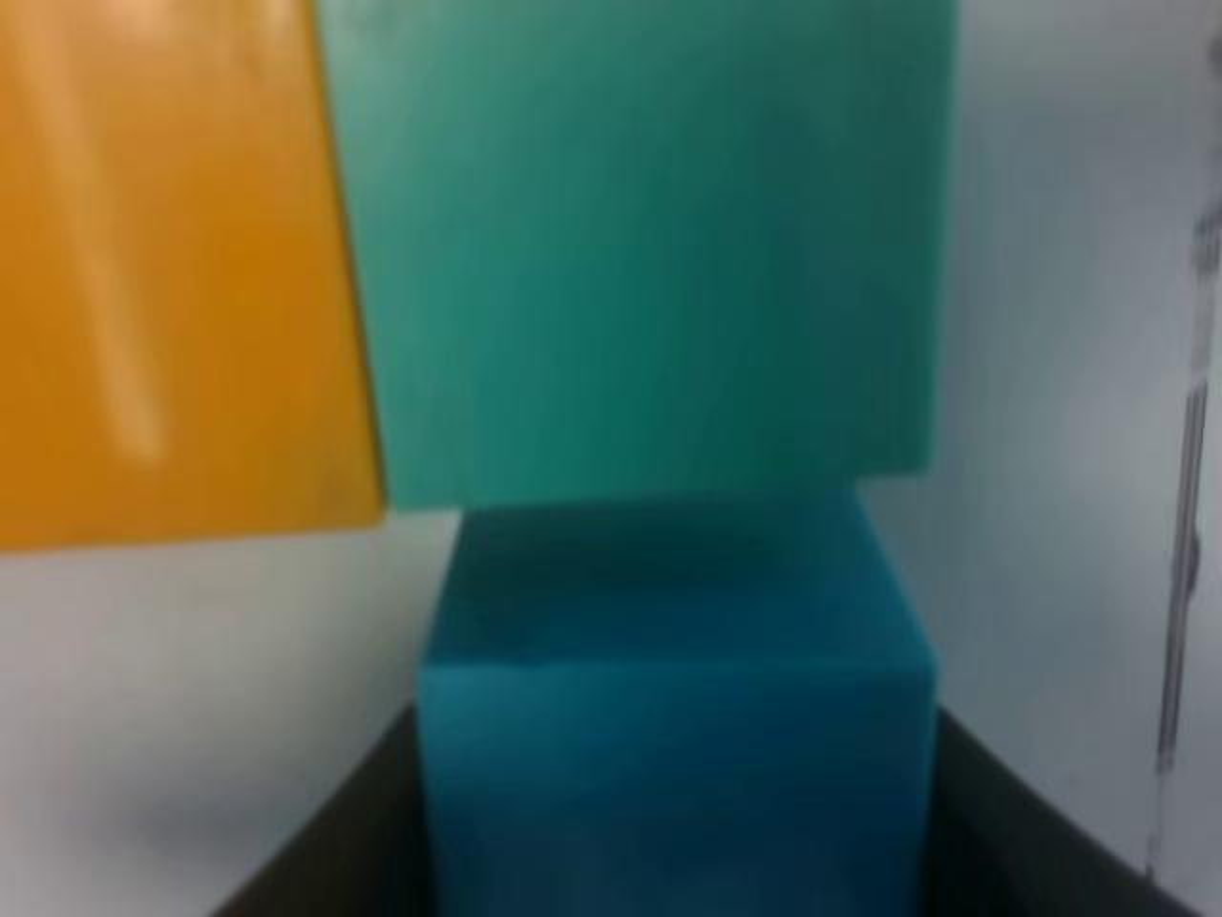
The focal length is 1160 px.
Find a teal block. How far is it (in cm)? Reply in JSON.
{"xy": [646, 220], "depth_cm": 8.8}
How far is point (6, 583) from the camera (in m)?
0.131
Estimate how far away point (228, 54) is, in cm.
8.7
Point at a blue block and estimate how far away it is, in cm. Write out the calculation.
Pixel: (676, 698)
Opposite edges: (421, 705), (934, 705)
Span in the image = 934 - 421 = 513 px
Actual span ≈ 4.4 cm
Depth = focal length × actual span / span in the image = 1160 × 4.4 / 513 = 9.9 cm
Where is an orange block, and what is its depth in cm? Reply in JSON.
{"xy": [184, 400], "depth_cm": 9.7}
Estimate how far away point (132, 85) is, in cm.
8.7
